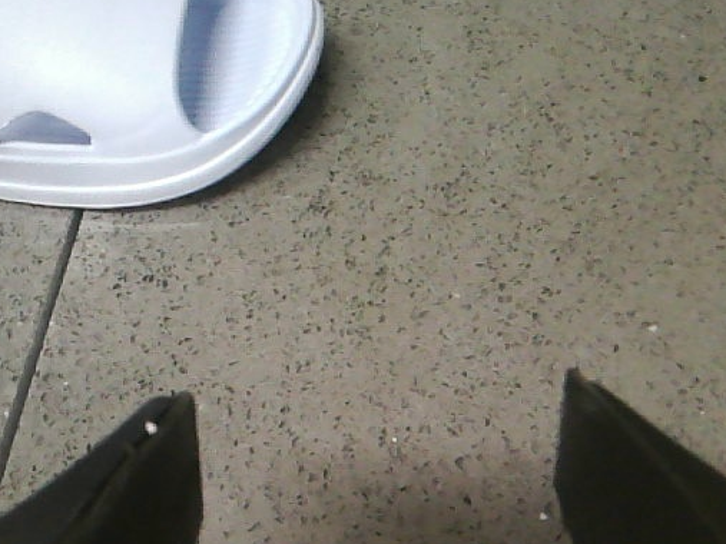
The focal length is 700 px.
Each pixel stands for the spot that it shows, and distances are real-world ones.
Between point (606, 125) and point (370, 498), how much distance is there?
0.168m

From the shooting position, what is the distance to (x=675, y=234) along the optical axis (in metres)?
0.251

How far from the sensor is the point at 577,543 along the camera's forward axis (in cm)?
11.0

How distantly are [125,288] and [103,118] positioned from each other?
0.057 m

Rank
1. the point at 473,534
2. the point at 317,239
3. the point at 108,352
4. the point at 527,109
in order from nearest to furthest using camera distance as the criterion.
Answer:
the point at 473,534 → the point at 108,352 → the point at 317,239 → the point at 527,109

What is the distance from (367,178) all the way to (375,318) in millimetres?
58

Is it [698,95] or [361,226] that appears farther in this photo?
[698,95]

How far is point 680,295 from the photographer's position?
0.784 feet

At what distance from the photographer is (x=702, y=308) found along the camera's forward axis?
0.777 ft

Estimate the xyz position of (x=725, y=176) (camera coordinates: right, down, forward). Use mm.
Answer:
(134, -35, 263)

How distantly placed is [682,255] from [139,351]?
186mm

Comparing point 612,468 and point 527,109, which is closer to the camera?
point 612,468

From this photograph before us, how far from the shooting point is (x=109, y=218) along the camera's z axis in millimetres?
255

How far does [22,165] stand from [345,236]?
0.113m

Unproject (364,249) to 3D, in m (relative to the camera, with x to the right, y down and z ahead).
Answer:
(0.001, -0.008, 0.247)

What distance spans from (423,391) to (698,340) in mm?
92

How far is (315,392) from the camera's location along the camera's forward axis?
222 millimetres

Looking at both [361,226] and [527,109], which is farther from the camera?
[527,109]

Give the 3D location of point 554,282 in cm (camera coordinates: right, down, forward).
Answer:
(6.5, 0.4, 24.1)

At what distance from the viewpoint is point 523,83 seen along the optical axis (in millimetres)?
286

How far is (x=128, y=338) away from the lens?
231 millimetres

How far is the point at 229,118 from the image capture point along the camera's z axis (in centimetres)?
24.7

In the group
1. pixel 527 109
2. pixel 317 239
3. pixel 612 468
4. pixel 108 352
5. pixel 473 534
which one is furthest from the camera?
pixel 527 109
